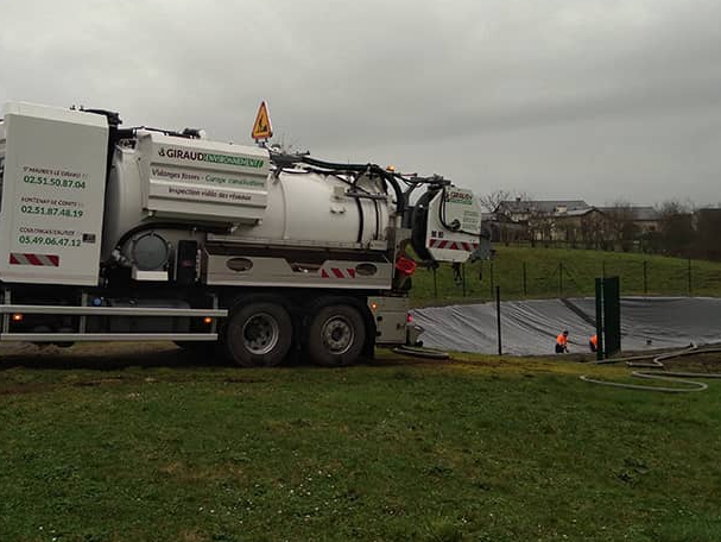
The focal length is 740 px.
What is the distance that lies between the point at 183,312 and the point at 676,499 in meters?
6.85

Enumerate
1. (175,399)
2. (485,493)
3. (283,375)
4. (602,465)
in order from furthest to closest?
(283,375) > (175,399) > (602,465) > (485,493)

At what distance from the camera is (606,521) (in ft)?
16.5

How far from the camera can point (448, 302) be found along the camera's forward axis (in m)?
29.6

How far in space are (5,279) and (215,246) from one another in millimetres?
2828

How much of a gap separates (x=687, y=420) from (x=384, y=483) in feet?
15.3

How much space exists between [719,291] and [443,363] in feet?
109

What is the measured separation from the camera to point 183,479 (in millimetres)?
5230

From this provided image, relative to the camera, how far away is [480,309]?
27288 mm

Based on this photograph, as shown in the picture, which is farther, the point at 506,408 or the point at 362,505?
the point at 506,408

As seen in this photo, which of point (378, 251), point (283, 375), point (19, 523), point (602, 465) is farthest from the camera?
point (378, 251)

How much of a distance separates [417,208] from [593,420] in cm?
561

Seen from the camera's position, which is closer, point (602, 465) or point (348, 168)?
point (602, 465)

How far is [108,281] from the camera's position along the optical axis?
405 inches

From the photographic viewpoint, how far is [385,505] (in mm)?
4956

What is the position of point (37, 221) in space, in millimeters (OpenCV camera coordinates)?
(-4144, -632, 9337)

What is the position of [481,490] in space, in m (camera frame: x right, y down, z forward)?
(0.87, 1.59, 5.45)

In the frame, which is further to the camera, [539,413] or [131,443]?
[539,413]

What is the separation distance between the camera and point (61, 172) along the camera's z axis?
939cm

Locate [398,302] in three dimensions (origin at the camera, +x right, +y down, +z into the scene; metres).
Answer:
(0.63, 0.52, 12.44)

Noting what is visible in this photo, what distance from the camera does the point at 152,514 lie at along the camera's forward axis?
4.58 m

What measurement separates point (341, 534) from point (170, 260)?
6713mm

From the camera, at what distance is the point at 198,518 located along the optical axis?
15.0ft
